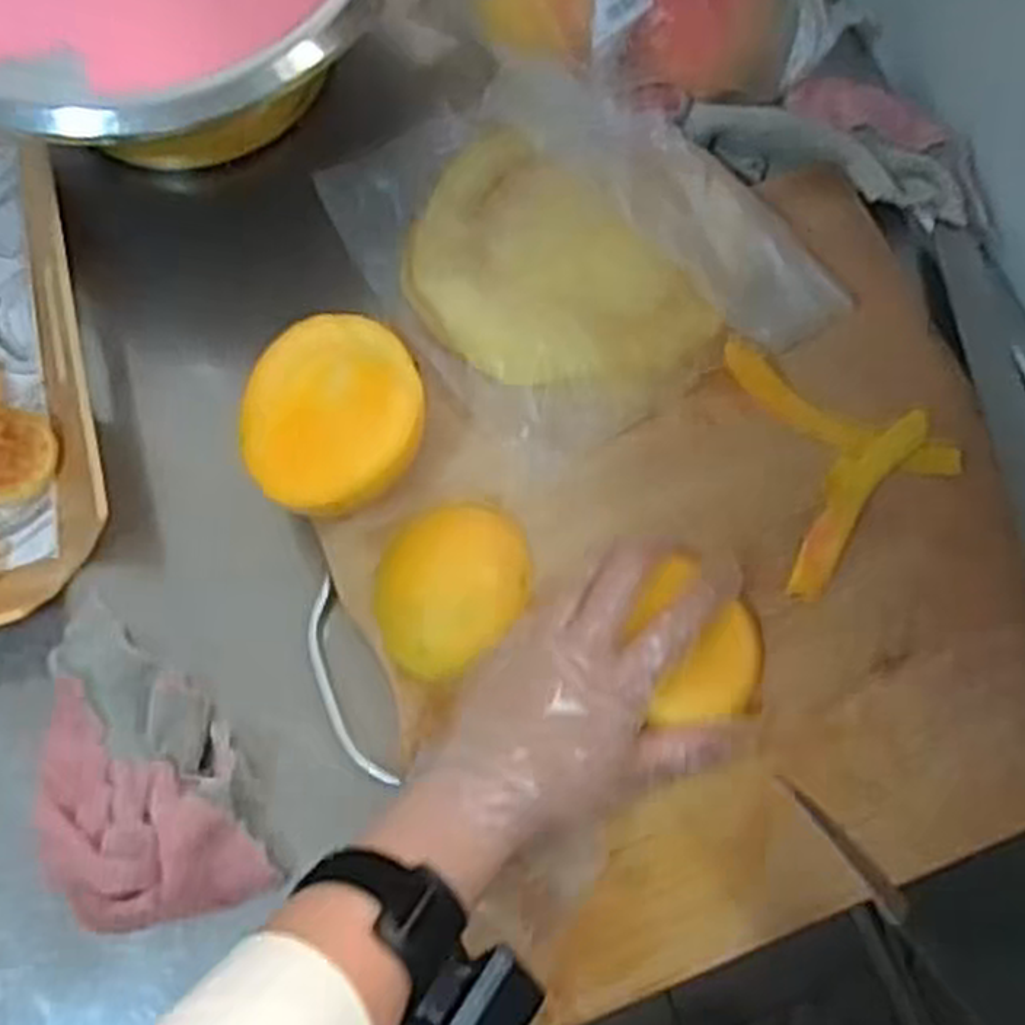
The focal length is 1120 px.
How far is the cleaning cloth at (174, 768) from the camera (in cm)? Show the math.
Opposite edges: (103, 606), (103, 934)
Real size: about 15.1 cm
Size in pixels = 934 - 606 = 328 px
Depth = focal length * real size / size in pixels = 1120 * 15.1 / 328 = 51.6 cm
